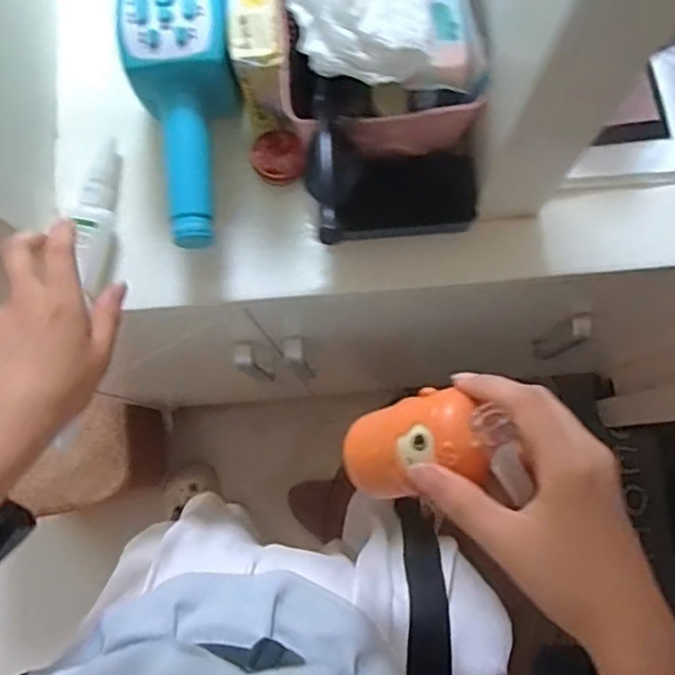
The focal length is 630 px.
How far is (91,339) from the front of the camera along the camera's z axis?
1.282 feet

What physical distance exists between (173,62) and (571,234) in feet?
1.022

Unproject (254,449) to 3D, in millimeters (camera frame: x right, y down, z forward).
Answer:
(-174, 238, 1379)

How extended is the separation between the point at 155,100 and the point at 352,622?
1.206 ft

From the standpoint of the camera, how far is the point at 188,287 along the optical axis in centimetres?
47.6

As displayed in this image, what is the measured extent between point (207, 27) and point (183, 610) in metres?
0.377

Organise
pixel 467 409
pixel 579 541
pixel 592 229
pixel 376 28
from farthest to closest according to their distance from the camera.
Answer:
pixel 592 229, pixel 376 28, pixel 467 409, pixel 579 541

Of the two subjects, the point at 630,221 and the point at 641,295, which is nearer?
the point at 630,221

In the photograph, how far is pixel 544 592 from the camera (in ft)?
0.891

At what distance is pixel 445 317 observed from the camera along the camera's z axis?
129.0 cm

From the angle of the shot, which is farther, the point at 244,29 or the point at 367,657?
the point at 244,29

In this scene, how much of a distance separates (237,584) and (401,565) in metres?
0.149

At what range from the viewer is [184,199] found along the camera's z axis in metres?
0.427

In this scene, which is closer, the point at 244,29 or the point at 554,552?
the point at 554,552

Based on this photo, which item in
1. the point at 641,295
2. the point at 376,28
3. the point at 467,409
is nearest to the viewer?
the point at 467,409

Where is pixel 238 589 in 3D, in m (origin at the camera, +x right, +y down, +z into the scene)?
(-0.059, 0.154, 0.395)

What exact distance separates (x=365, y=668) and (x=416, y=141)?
1.085ft

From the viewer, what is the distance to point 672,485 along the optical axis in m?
1.377

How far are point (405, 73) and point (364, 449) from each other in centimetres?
22.3

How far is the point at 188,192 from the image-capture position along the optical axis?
16.91 inches

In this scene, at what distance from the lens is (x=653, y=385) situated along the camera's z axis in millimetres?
1056

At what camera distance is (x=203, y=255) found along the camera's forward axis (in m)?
0.476

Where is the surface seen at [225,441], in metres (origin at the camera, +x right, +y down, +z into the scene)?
(-0.235, 0.220, 1.371)
